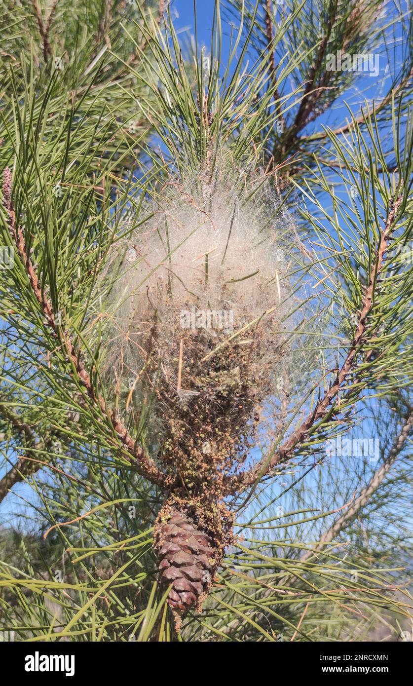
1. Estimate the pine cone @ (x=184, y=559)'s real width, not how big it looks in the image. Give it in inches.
Approximately 1.6 in
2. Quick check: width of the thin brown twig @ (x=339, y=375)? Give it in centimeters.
Approximately 0.7 cm
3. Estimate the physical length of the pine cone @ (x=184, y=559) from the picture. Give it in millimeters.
Approximately 70 mm
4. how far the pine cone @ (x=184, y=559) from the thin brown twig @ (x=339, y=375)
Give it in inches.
Approximately 7.3 in
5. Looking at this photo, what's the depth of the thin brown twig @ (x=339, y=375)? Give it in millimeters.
Approximately 596 mm
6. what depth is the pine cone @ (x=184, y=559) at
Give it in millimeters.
Approximately 545 mm
